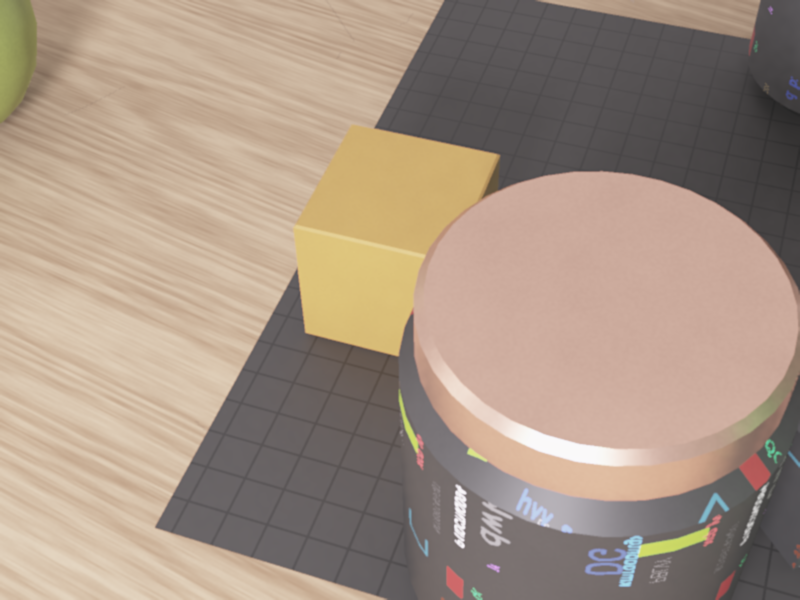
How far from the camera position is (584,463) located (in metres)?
0.206

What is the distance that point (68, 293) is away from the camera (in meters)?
0.361

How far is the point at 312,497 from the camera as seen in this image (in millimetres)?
311

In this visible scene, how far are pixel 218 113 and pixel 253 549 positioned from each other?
173 mm

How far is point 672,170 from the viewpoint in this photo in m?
0.391

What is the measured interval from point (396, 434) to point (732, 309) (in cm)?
12.2

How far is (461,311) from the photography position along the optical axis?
0.226m

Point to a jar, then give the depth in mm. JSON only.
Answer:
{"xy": [594, 394], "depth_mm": 213}

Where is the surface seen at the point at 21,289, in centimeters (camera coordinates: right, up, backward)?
(-11.4, 0.3, -36.2)

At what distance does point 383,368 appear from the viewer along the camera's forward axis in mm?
338

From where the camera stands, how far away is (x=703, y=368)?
0.708 ft

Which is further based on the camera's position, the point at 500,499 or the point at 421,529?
the point at 421,529

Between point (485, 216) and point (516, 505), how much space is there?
0.060m

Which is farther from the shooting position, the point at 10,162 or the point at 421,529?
the point at 10,162

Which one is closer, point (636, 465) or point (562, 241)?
point (636, 465)

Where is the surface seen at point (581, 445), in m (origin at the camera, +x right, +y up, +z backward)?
(0.031, -0.025, -0.205)

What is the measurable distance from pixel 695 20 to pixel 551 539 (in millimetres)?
282

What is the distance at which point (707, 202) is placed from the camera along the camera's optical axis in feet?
0.802
